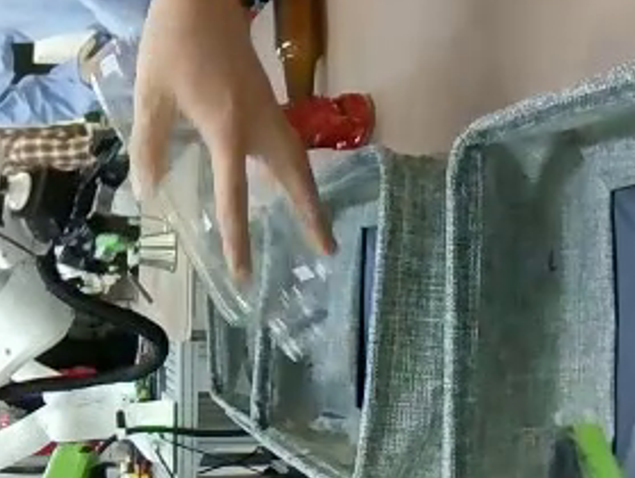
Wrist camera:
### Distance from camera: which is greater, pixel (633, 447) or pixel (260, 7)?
Pixel (260, 7)

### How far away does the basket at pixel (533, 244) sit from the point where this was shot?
43.5 cm

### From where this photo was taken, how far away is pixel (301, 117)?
75.2 cm

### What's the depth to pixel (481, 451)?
41.9 cm

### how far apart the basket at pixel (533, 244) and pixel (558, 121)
8.9 cm

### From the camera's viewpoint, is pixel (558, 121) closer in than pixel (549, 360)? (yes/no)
Yes

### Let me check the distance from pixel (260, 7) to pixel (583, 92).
100.9 cm

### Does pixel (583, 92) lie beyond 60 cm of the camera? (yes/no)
No

